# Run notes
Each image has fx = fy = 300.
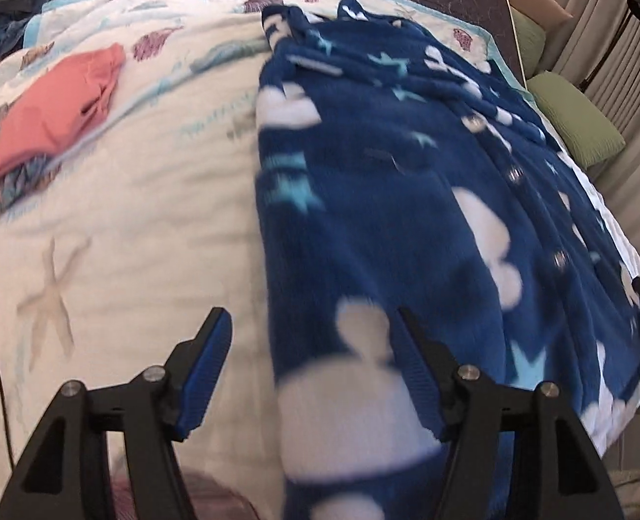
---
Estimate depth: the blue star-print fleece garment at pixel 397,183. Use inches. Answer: About 6.5 inches.
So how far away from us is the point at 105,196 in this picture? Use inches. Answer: About 7.5 inches.
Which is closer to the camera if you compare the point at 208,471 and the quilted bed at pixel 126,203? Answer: The point at 208,471.
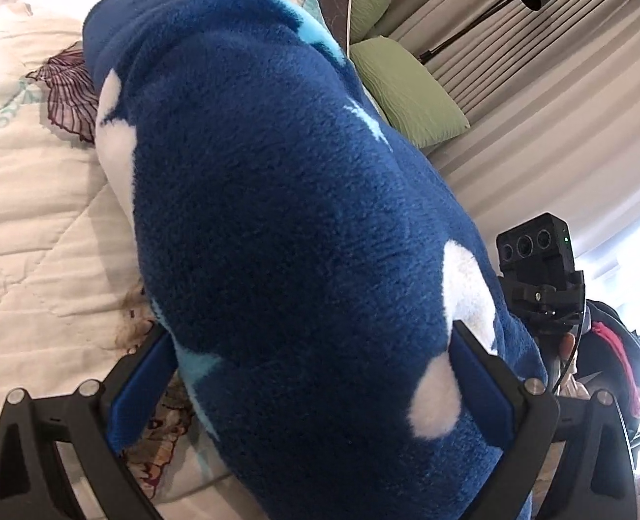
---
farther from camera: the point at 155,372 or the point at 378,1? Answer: The point at 378,1.
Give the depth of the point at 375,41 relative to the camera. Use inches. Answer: About 40.0 inches.
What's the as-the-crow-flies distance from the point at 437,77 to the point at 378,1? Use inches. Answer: About 17.2 inches.
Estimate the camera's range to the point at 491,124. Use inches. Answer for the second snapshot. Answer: About 39.2 inches.
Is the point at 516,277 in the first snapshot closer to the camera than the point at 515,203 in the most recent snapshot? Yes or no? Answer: Yes.
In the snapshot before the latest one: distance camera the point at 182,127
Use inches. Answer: About 8.5 inches.
